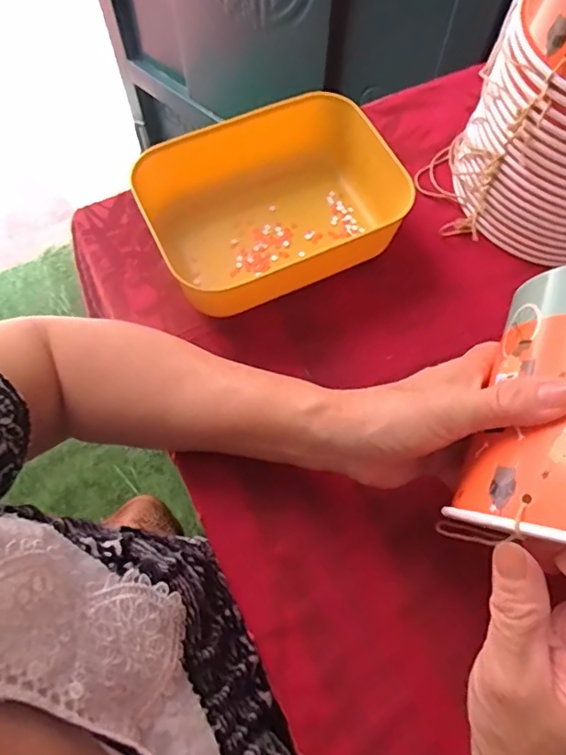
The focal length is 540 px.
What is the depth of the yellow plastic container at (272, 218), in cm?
42.6
